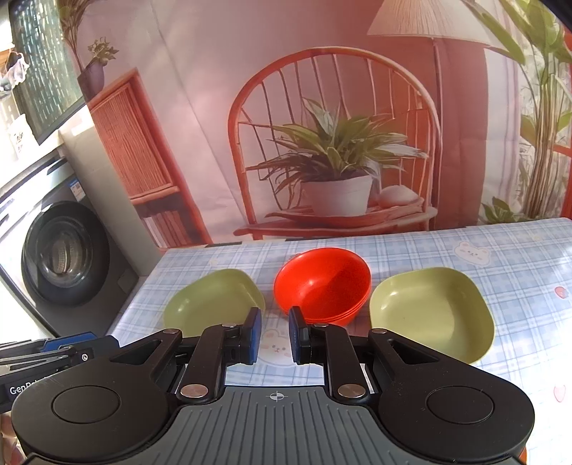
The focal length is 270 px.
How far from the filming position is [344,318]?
276mm

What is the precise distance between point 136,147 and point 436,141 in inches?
25.39

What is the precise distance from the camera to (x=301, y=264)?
0.37 m

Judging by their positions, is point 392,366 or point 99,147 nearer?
point 392,366

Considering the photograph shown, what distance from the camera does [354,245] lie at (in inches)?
17.67

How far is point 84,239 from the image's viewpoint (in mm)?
1110

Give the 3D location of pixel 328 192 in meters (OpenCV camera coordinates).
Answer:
(0.111, -0.116, 0.531)

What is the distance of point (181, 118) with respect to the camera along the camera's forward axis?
47.8 cm

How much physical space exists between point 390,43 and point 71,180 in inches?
55.64

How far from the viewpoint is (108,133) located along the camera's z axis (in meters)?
0.52

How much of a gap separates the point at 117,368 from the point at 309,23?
495mm

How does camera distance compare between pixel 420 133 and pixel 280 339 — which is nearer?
pixel 280 339

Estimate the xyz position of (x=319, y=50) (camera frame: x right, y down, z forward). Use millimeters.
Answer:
(76, -334, 353)

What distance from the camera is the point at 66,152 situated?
1.01m

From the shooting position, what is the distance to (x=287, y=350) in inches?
12.63

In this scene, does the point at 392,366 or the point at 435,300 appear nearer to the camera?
the point at 392,366

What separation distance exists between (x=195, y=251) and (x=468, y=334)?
1.734 feet
